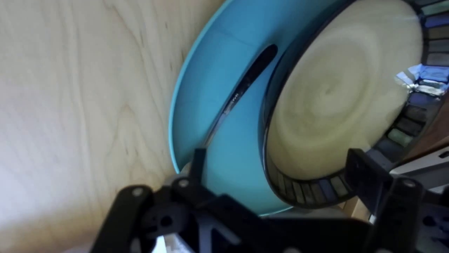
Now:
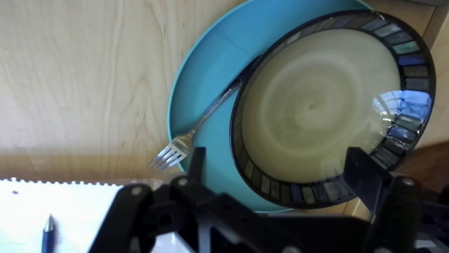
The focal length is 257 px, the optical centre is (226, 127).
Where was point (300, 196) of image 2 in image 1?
[329, 189]
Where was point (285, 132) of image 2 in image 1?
[302, 126]
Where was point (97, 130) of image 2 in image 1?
[77, 186]
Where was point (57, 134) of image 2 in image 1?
[23, 205]
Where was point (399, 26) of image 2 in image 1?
out of view
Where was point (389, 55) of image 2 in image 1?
[414, 18]
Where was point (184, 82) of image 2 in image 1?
[181, 101]
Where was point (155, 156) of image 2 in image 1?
hidden
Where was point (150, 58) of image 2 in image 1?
[129, 79]
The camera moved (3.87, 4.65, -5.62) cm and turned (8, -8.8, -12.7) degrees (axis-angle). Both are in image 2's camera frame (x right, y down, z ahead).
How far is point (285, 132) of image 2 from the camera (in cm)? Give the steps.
Same point in image 1: (302, 126)
Lens distortion: small
Corrected for the turn = (302, 126) rotated by (-8, 8.8, 12.7) degrees = (343, 186)
Disparity in x = 343 − 285 = 58 px
Pixels from centre = 343 − 226 = 117 px
Depth = (focal length × move right − pixels from centre × move ahead) / disparity = (257 × 3.87 − 117 × (-5.62)) / 58 = (994.59 − (-657.54)) / 58 = 1652.13 / 58 = 28.5 cm
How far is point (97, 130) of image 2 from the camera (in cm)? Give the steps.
Same point in image 1: (77, 186)
Lens distortion: small
Corrected for the turn = (77, 186) rotated by (-8, 8.8, 12.7) degrees = (109, 190)
Disparity in y = 190 − 130 = 60 px
Pixels from centre = 190 − 127 = 63 px
Depth = (focal length × move down − pixels from centre × move ahead) / disparity = (257 × 4.65 − 63 × (-5.62)) / 60 = (1195.05 − (-354.06)) / 60 = 1549.11 / 60 = 25.8 cm
